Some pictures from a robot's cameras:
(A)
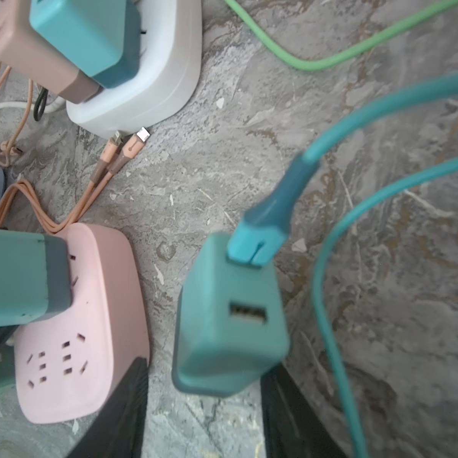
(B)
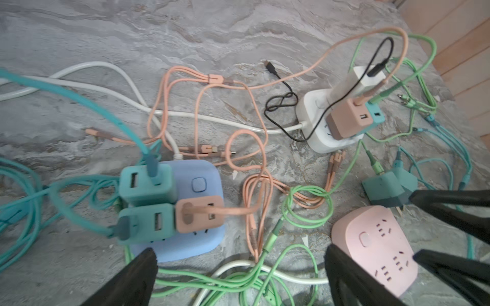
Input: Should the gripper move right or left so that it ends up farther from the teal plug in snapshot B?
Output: Right.
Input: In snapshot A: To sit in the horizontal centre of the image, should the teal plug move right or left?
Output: Right.
